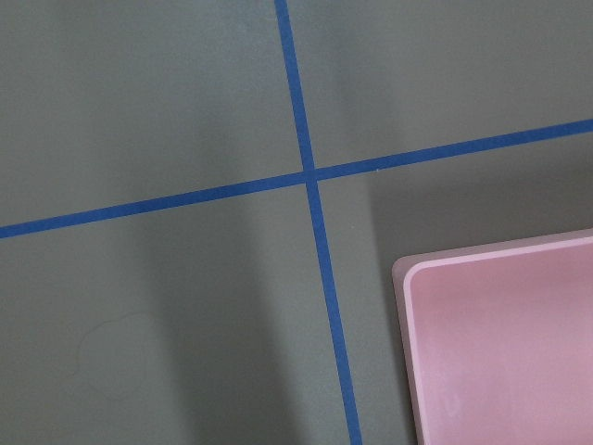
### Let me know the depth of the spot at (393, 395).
14.3 in

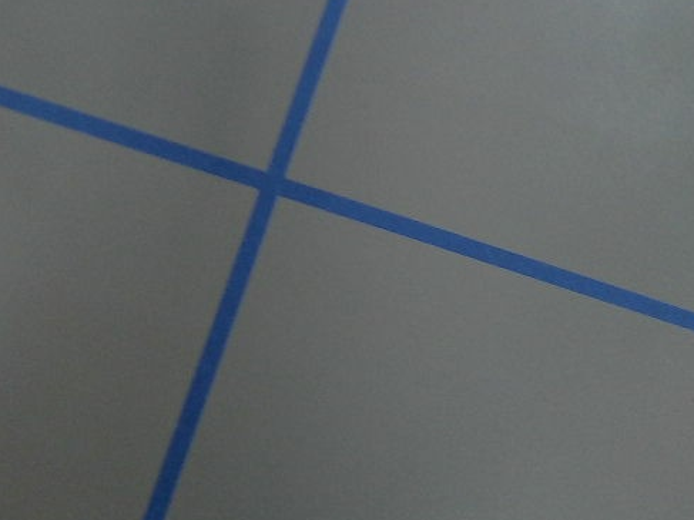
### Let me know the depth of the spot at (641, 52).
14.4 in

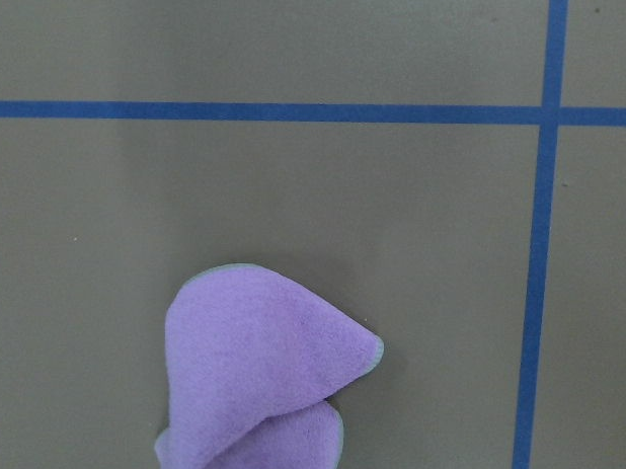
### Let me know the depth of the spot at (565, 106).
10.2 in

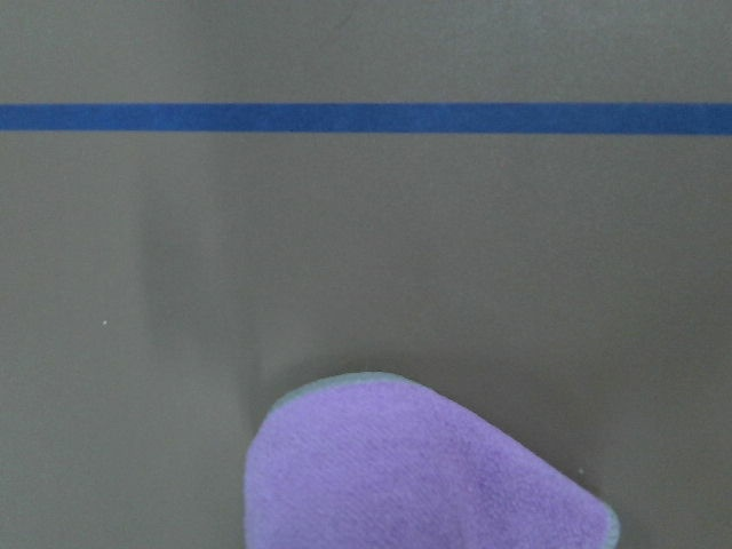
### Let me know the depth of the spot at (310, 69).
7.3 in

